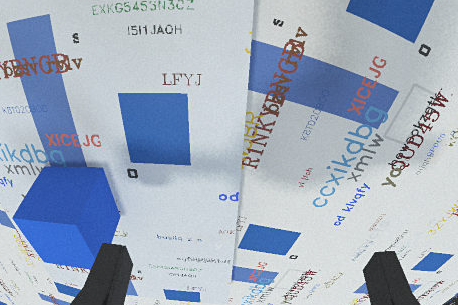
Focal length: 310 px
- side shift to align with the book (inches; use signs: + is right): -2.2
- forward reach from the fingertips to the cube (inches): 0.4
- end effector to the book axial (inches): 1.6
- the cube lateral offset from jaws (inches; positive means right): -2.9
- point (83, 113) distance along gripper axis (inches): 1.6
